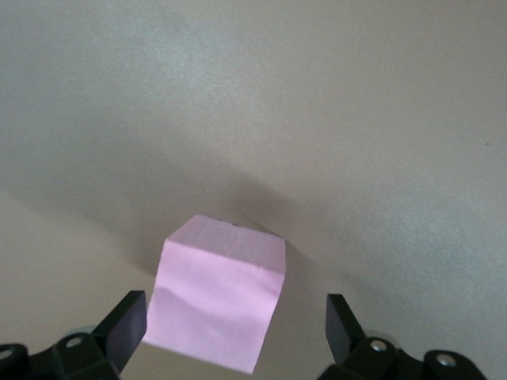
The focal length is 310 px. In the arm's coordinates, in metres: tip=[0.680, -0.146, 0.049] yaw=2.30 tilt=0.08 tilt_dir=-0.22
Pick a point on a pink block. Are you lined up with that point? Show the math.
Pink block: at (220, 275)
Spot straight below the gripper: (236, 309)
Gap right in the image ≈ -0.006 m
Gap up in the image ≈ 0.023 m
Image right, in the arm's axes = (cos(yaw), sin(yaw)) = (cos(2.30), sin(2.30)) = (-0.666, 0.746)
Image up, in the arm's axes = (-sin(yaw), cos(yaw)) = (-0.746, -0.666)
Move = gap right · image right + gap up · image up = -0.006 · (-0.666, 0.746) + 0.023 · (-0.746, -0.666) = (-0.013, -0.020) m
Goal = tip + move = (0.680, -0.146) + (-0.013, -0.020) = (0.667, -0.166) m
Length of the move = √((-0.013)² + (-0.020)²) = 0.024 m
Lined up (within 0.02 m)? 0.024 ≥ 0.02, so no
